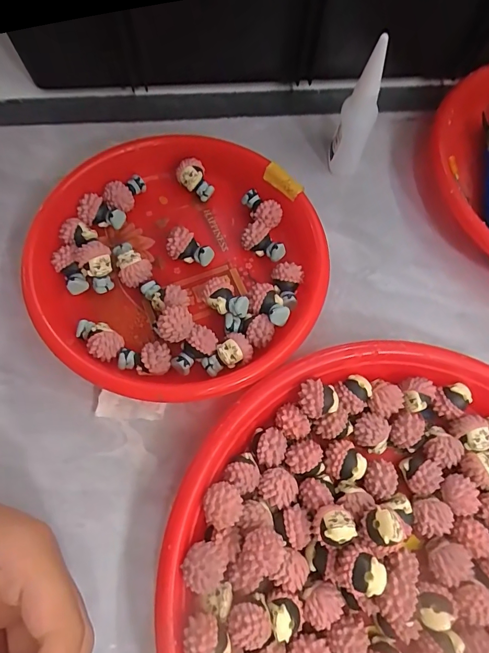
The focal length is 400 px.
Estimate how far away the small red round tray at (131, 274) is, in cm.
25.2
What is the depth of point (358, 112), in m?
0.257
